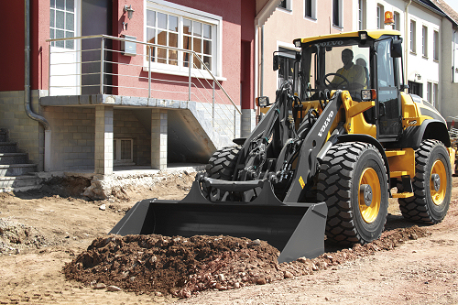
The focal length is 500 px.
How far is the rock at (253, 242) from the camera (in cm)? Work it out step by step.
Opposite edges: (247, 244), (260, 242)
True size ~ 13.5 cm
Size in pixels = sqrt((260 - 247)**2 + (244 - 242)**2) = 13 px
Distance = focal length * true size / size in pixels = 500 * 13.5 / 13 = 519.2 cm
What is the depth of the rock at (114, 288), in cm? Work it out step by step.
Opposite edges: (106, 288), (120, 288)
True size ~ 13.5 cm
Size in pixels = 120 - 106 = 14 px
Distance = focal length * true size / size in pixels = 500 * 13.5 / 14 = 482.1 cm
